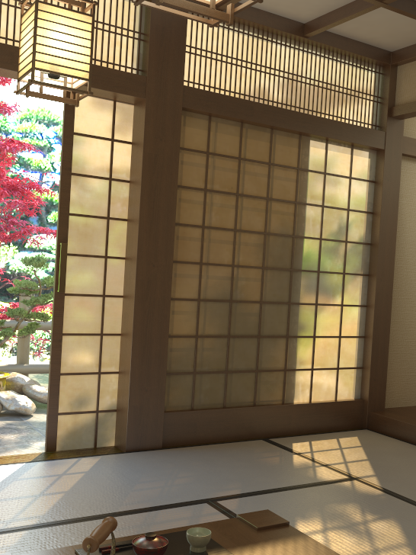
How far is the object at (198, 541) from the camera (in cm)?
199.7
